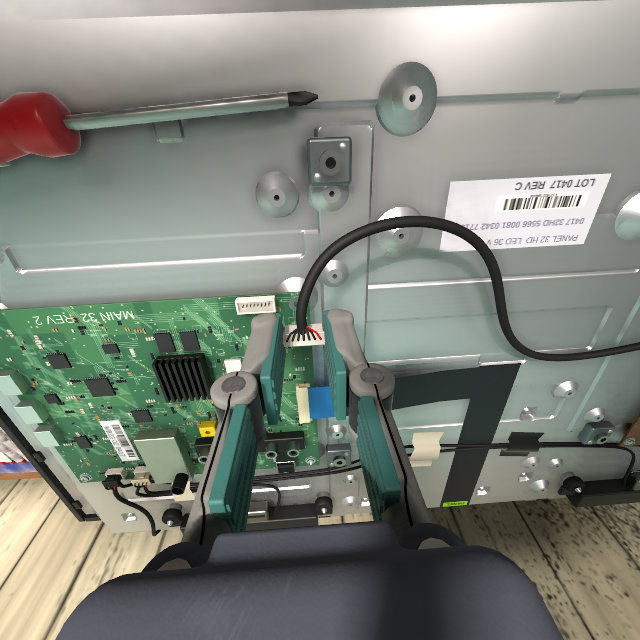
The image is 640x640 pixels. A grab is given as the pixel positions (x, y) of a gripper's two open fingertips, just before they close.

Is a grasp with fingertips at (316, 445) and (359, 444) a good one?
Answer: No

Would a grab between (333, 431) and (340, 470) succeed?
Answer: Yes

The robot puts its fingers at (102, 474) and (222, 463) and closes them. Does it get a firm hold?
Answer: No

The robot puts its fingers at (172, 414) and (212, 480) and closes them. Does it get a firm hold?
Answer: No

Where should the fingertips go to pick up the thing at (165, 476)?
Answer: [[130, 428], [195, 481]]

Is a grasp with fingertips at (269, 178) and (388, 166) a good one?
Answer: Yes

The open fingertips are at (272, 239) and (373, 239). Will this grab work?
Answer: No

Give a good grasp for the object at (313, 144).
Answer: [[283, 177], [373, 173]]

